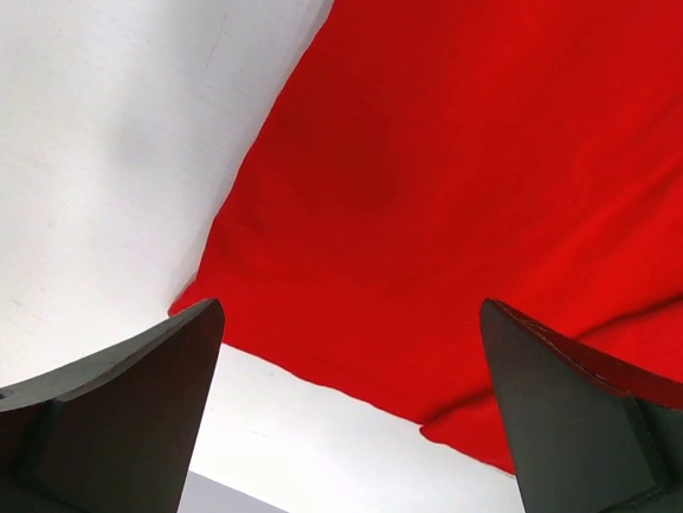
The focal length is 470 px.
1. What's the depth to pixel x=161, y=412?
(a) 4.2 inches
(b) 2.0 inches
a
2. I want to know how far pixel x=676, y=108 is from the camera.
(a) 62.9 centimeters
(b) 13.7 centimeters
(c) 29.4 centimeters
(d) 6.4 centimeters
b
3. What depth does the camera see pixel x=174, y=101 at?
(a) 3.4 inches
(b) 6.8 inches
b
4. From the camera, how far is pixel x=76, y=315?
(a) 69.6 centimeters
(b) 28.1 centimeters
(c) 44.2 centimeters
b
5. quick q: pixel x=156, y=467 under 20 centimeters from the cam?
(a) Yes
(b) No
a
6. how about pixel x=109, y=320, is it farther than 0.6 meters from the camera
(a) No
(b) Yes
a
